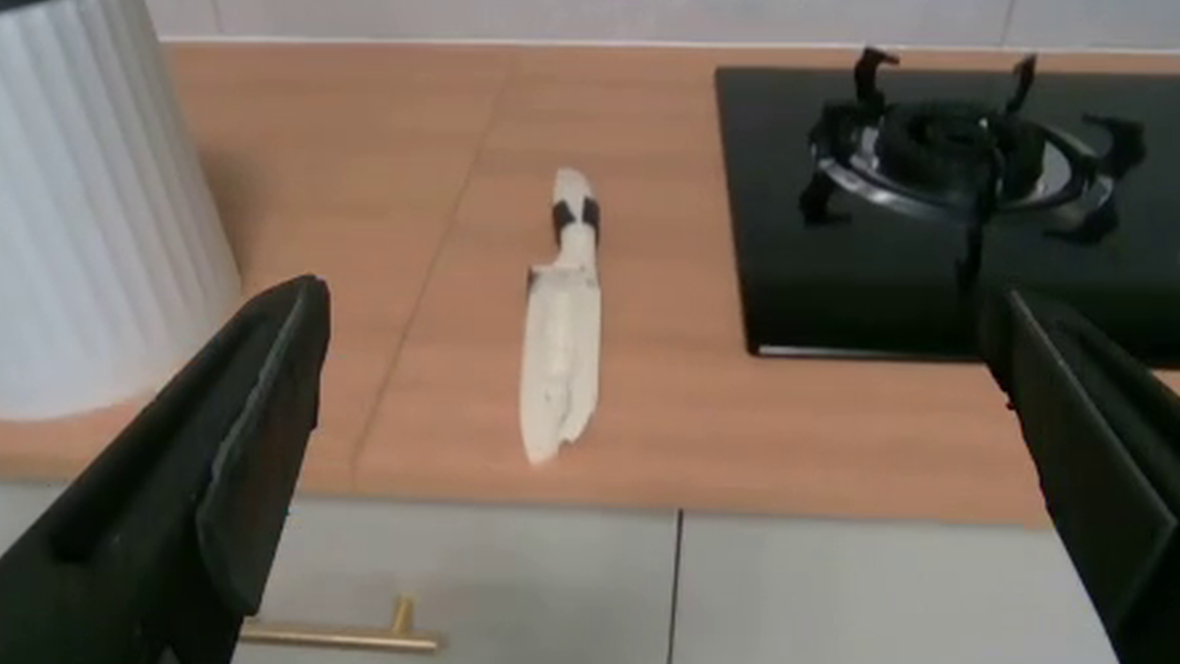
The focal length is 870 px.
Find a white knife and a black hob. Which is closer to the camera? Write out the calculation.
White knife: pixel (559, 342), depth ≈ 45.2 cm
Black hob: pixel (1025, 223), depth ≈ 56.8 cm
Compare the depths: 45.2 < 56.8
Closer: white knife
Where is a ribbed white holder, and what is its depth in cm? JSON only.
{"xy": [6, 170], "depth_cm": 36.2}
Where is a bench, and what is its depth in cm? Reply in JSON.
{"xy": [366, 395], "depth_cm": 44.0}
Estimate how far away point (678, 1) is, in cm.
84.4
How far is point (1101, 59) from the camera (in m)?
0.83
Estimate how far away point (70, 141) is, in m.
0.38
